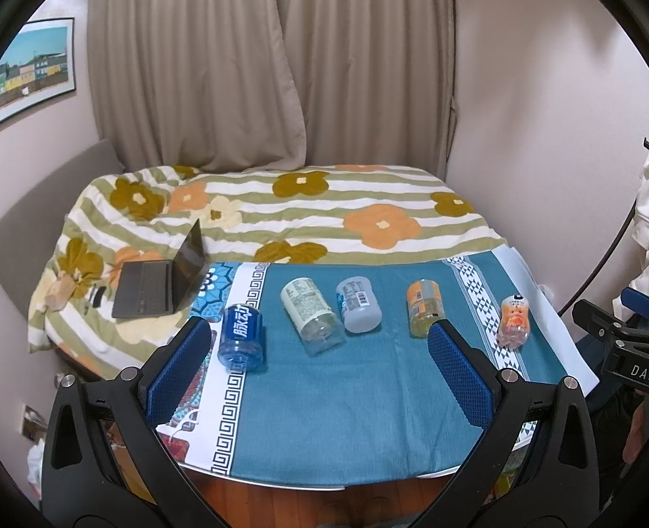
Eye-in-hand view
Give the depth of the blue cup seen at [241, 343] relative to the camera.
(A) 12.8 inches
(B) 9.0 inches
A
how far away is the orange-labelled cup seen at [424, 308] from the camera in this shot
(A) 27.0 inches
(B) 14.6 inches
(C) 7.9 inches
B
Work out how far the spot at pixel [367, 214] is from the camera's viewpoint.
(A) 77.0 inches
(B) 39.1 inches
B
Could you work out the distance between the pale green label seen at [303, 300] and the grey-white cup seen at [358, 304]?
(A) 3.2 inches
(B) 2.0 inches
A
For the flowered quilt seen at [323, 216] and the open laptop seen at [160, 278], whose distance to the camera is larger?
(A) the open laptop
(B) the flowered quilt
B
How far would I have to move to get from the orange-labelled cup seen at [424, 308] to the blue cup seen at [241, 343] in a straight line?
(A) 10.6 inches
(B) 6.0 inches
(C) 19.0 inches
A
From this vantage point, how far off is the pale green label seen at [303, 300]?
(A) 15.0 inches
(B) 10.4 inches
A
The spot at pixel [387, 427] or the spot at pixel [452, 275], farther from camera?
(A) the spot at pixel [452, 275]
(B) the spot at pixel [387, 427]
A
